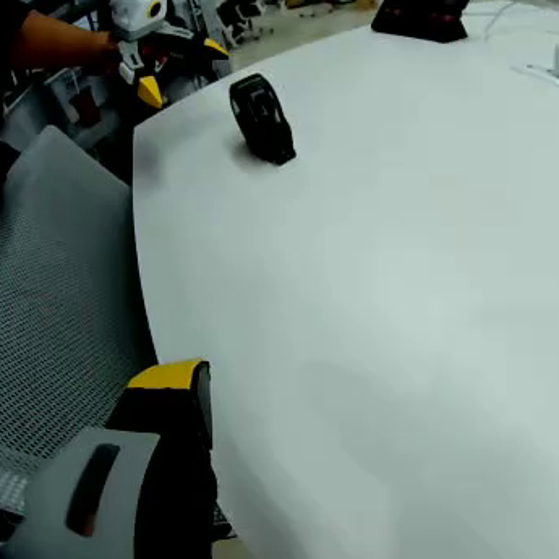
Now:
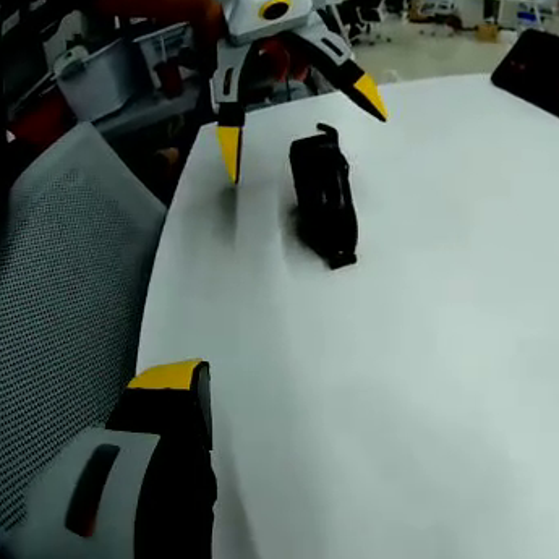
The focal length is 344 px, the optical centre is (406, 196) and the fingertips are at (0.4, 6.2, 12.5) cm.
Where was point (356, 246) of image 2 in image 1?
[293, 145]
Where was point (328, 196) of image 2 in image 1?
[267, 109]
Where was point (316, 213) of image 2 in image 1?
[258, 128]
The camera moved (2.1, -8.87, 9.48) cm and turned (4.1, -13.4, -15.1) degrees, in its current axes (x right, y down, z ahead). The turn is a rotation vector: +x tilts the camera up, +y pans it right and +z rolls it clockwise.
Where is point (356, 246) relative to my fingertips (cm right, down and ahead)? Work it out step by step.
Same point in image 1: (293, 145)
Lens distortion: small
With the camera's turn undone = (293, 145) rotated by (-4.1, 13.4, 15.1) degrees = (390, 155)
Parallax in y = 155 - 246 = -91 px
Pixels from centre = 155 - 196 = -41 px
Depth = (focal length * move down - pixels from centre * move ahead) / parallax = (344 * (-8.87) - (-41) * 9.48) / (-91) = (-3051.28 - (-388.68)) / (-91) = -2662.6 / (-91) = 29.3 cm
Right of the camera ~ -4.4 cm
Down from the camera ~ 4.4 cm
Offset = (right, down, depth) - fingertips = (-4.4, 4.4, 29.3) - (0.4, 6.2, 12.5) = (-4.8, -1.8, 16.8) cm
Would the fingertips close on that exact spot? no
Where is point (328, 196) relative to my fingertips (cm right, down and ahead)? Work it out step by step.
Same point in image 1: (267, 109)
Lens distortion: too large to triangulate
Depth ~ 28.0 cm
Right of the camera ~ -6.5 cm
Down from the camera ~ 0.1 cm
Offset = (right, down, depth) - fingertips = (-6.5, 0.1, 28.0) - (0.4, 6.2, 12.5) = (-6.9, -6.1, 15.5) cm
Would the fingertips close on that exact spot? no
